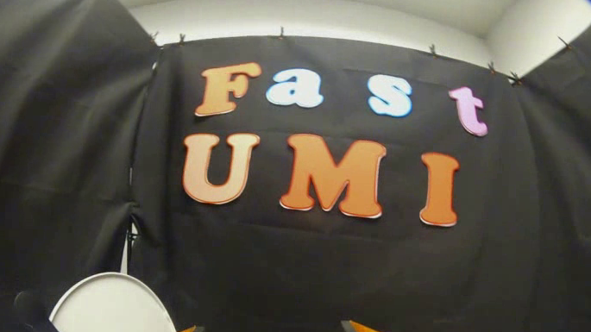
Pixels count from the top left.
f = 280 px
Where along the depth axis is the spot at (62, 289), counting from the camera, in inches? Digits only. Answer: 30.9
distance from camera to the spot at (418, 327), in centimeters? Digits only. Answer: 90.7
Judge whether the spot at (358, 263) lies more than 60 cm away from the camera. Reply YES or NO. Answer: YES
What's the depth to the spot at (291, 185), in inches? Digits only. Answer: 45.5
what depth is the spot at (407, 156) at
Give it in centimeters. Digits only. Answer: 112.7
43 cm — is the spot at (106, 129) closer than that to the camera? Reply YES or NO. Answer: NO
